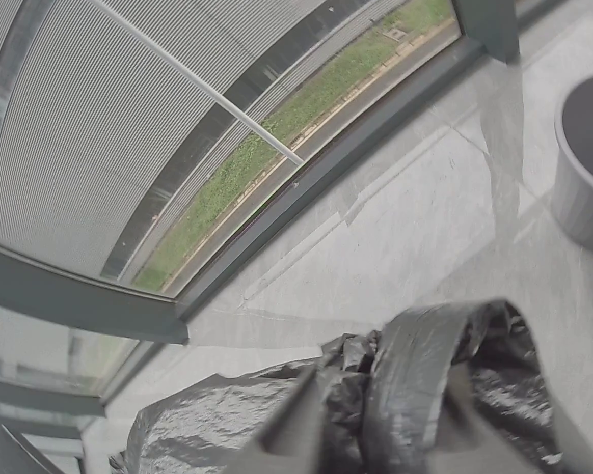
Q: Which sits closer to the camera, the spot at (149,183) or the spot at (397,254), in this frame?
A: The spot at (397,254).
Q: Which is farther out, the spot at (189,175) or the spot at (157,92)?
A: The spot at (189,175).
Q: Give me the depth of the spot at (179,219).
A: Approximately 79.4 cm.
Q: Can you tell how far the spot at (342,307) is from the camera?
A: Approximately 62.1 cm.
